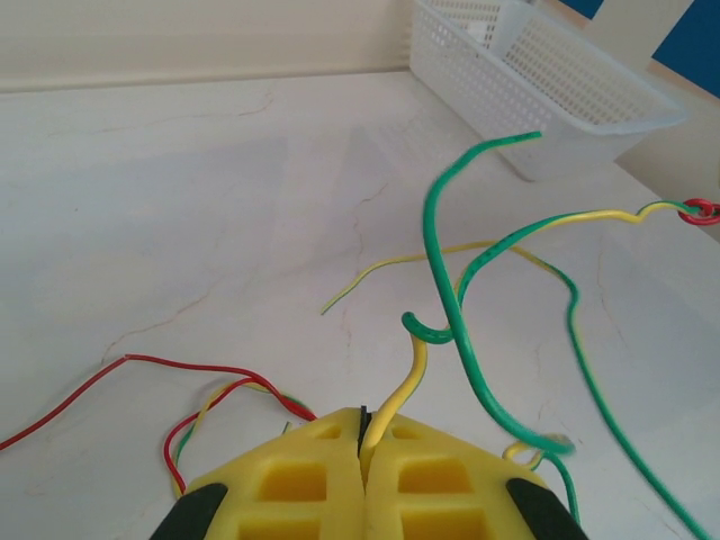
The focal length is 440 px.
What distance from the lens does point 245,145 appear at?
0.45 meters

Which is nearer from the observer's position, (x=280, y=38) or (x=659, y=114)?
(x=280, y=38)

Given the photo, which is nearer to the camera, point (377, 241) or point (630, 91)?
point (377, 241)

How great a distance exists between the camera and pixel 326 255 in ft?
1.24

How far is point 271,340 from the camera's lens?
0.31 metres

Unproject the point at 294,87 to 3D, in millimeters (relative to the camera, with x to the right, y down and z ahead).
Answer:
(-82, -226, 546)

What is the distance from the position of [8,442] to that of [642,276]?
56.7 cm

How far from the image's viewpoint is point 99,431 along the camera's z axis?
244 millimetres

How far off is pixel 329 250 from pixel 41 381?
8.63 inches

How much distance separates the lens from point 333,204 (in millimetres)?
424

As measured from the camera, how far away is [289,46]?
0.57 m

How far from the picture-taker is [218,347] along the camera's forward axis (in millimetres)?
296

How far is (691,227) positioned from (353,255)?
502 mm

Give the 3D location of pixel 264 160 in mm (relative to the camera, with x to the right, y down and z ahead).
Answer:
(-95, -108, 438)

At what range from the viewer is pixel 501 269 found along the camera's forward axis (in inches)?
16.86

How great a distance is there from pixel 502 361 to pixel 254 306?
199 mm

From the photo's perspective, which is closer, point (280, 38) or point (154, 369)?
point (154, 369)
